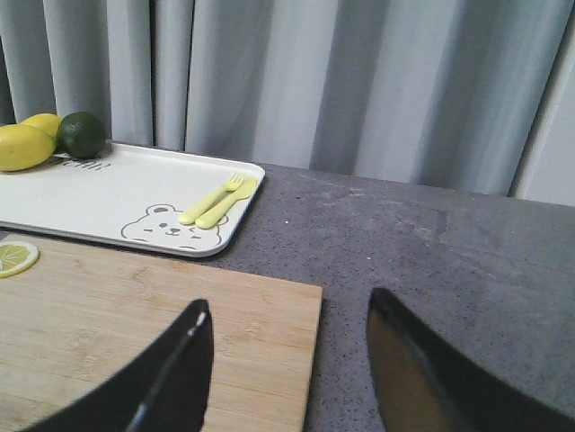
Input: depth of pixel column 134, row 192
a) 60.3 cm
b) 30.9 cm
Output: a)
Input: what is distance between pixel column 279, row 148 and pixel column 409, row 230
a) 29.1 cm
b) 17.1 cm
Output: a)
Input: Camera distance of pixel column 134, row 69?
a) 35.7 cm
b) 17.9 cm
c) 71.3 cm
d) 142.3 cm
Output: c)
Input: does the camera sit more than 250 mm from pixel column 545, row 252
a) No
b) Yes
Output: b)
